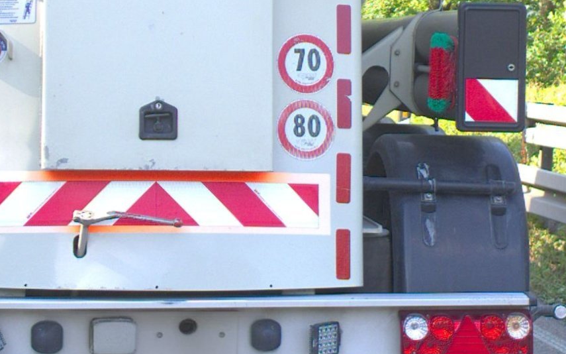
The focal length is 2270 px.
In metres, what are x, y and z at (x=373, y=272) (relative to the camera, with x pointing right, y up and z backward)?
(0.29, -0.30, -7.22)

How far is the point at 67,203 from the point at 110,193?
0.14 meters

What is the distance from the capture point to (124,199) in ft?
23.3

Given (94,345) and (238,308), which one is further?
(238,308)

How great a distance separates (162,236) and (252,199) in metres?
0.31

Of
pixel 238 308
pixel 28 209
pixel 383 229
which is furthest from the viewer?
pixel 238 308

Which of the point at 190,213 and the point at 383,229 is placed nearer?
the point at 190,213

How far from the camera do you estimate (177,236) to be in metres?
7.13

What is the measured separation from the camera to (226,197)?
7.16m

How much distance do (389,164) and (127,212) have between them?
1.18 meters

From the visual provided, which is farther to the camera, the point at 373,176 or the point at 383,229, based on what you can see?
the point at 383,229

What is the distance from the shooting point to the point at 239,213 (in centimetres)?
717

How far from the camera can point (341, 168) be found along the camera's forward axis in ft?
24.0

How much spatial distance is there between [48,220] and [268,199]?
0.70m

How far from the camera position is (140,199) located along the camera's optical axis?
7.11 metres

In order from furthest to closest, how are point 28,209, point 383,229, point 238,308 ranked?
1. point 238,308
2. point 383,229
3. point 28,209

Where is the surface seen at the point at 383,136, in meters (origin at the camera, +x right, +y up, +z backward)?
(0.38, 0.15, -8.55)

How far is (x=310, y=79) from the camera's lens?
7290mm

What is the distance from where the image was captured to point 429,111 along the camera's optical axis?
28.0 feet

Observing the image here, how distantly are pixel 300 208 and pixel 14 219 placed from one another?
0.91 metres

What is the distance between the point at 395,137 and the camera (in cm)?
899

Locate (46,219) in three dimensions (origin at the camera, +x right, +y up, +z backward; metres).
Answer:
(-0.74, -0.13, -7.10)

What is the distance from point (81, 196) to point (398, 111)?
70.1 inches
